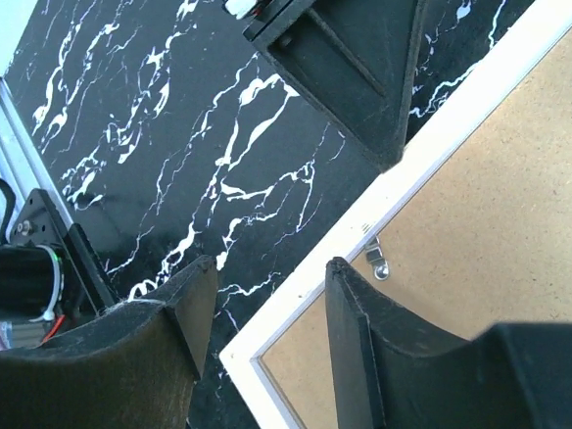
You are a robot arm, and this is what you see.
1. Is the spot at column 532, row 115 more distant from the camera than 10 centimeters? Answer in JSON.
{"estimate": true}
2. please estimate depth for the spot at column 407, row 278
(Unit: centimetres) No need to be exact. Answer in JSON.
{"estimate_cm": 19}
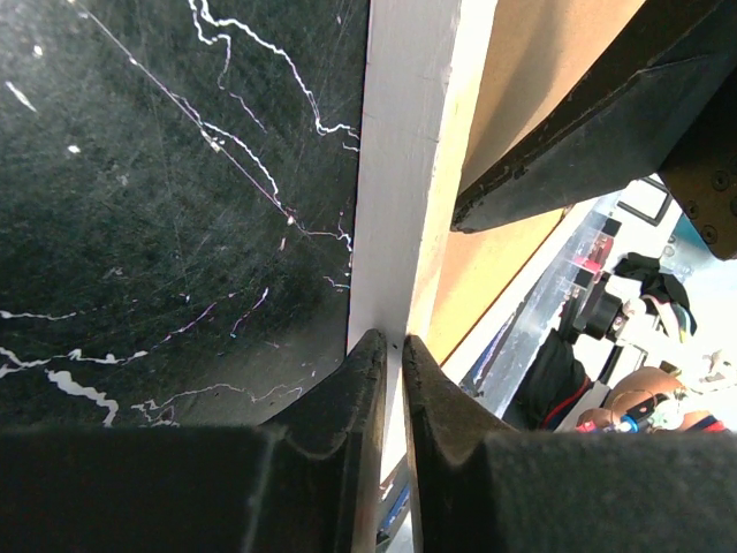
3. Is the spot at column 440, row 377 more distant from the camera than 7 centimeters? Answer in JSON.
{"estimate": true}
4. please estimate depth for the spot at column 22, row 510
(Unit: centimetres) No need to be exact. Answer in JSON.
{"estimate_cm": 3}
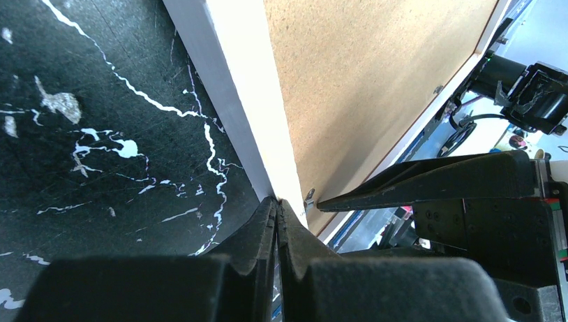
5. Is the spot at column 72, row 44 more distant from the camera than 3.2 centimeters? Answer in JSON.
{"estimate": true}
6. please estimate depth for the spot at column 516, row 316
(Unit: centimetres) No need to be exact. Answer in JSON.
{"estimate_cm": 15}
